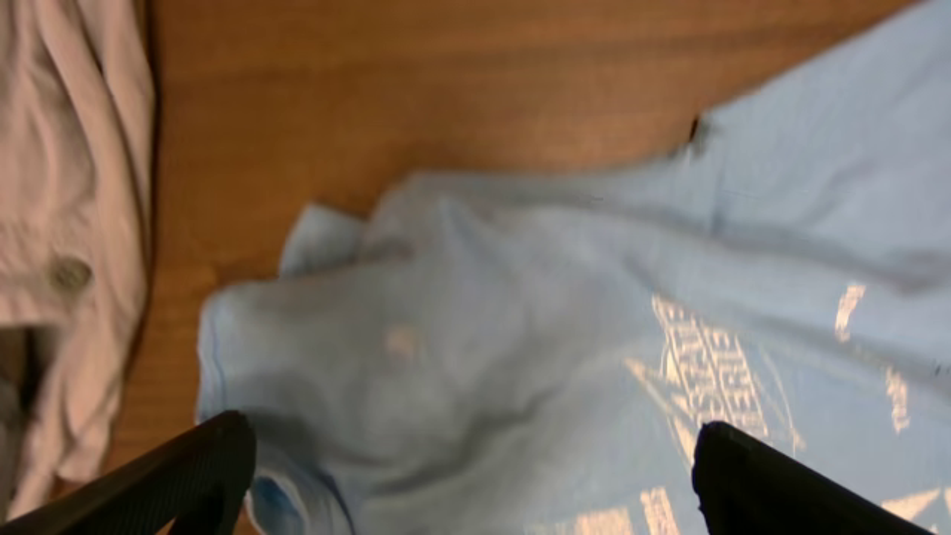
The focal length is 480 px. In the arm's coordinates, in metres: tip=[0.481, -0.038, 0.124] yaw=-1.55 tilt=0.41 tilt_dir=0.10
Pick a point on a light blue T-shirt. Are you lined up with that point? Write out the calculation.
Light blue T-shirt: pixel (497, 342)
Where the gripper would land: (484, 327)
Gap right in the image: about 0.006 m
Gap up in the image: about -0.007 m
Image right, in the arm's axes = (cos(yaw), sin(yaw)) = (cos(-1.55), sin(-1.55)) = (0.021, -1.000)
Image up, in the arm's axes = (-sin(yaw), cos(yaw)) = (1.000, 0.021)
Move = gap right * image right + gap up * image up = 0.006 * (0.021, -1.000) + (-0.007) * (1.000, 0.021) = (-0.007, -0.006) m
Target = tip + move = (0.481, -0.038) + (-0.007, -0.006) = (0.474, -0.044) m
Distance to move = sqrt((-0.007)^2 + (-0.006)^2) = 0.009 m
Lined up (within 0.02 m)? 0.009 < 0.02, so yes
